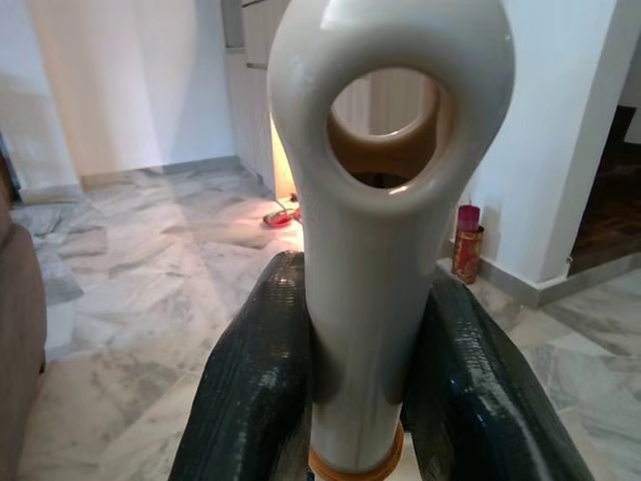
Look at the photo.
1. Is the separation between the surface at (x=74, y=465) and the camera under 60 centimetres?
No.
2. What margin of depth does the surface at (x=3, y=274) have over the surface at (x=274, y=305)?
82.3 centimetres.
3. How far is the surface at (x=353, y=328) from where the picture was taken?
6.4 centimetres.
